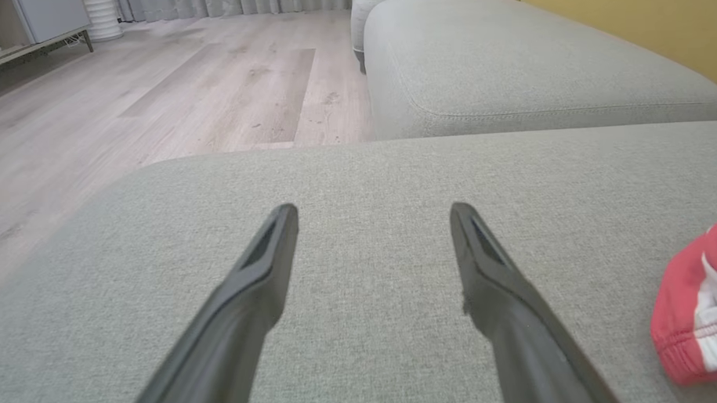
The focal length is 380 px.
Report the depth value at the surface at 237,77.
1.864 m
Camera distance of the surface at 628,318?
0.204 m
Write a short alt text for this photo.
An open two-fingered gripper over grey-green upholstery, with a red and white fabric item at the right edge.
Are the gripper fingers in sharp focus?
No, the gripper fingers look blurry, especially toward the bottom of the photo.
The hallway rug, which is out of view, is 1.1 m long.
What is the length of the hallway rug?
1.1 m
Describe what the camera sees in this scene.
Two dark gripper fingers reach out over a grey-green upholstered surface, with a red and white fabric item at the right edge. Beyond it are another upholstered seat section and a pale wood-look floor. A yellow surface shows at the top right, and grey curtain-like fabric hangs at the back.
Which is closer to the camera if you compare the surface at 22,35 and the surface at 384,342?
the surface at 384,342
What's the z-distance of the grey seat cushion at 382,358 from the camera?
0.202 m
